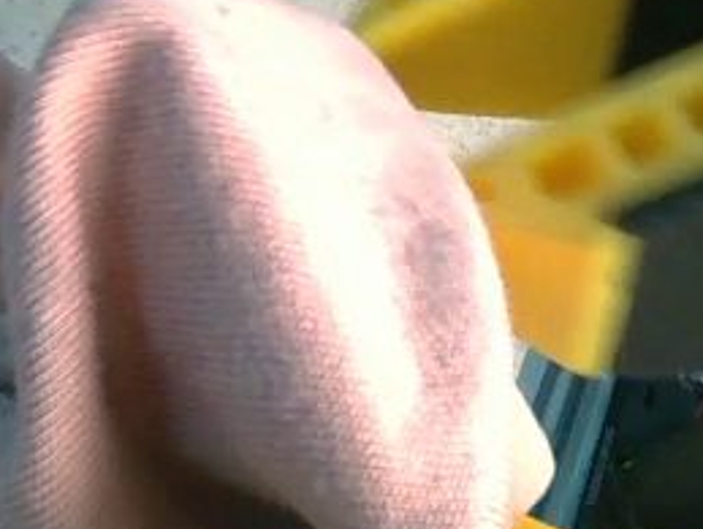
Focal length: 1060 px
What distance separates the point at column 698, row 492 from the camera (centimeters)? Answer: The depth is 44.0 centimetres.
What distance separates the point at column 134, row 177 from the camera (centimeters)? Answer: The depth is 7.9 centimetres.
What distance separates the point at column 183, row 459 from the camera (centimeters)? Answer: The depth is 8.5 centimetres.
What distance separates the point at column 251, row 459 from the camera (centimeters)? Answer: The depth is 7.7 centimetres.
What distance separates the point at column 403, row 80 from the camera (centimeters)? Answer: The depth is 19.1 centimetres.
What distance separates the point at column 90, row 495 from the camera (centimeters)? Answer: The depth is 8.2 centimetres.
